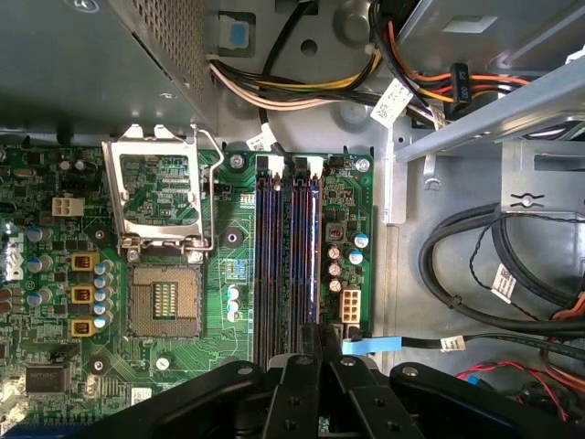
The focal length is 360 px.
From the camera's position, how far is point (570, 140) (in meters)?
0.18

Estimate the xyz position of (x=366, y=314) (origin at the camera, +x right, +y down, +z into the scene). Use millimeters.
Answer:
(44, 53, 213)

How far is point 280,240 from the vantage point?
0.665 feet

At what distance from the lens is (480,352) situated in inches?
8.90

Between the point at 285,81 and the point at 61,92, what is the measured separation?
11.3 cm

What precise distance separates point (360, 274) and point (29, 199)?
0.19m

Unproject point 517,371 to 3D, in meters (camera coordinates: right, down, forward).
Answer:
(0.141, 0.093, 0.224)

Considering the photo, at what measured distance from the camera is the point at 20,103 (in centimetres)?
15.2

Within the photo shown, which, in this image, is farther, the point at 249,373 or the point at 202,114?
the point at 202,114

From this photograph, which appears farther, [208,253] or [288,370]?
[208,253]

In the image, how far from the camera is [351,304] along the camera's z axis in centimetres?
20.0

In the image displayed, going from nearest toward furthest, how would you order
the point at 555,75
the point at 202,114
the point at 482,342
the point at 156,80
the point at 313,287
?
1. the point at 555,75
2. the point at 156,80
3. the point at 202,114
4. the point at 313,287
5. the point at 482,342

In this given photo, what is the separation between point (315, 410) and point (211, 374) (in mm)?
33

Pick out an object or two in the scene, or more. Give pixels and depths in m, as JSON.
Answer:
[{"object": "green motherboard", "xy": [56, 302], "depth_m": 0.204}]

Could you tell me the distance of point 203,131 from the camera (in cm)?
17.9

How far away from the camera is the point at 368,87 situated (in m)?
0.21

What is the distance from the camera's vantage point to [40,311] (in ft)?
0.67

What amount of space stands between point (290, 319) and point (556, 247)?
17.6 cm
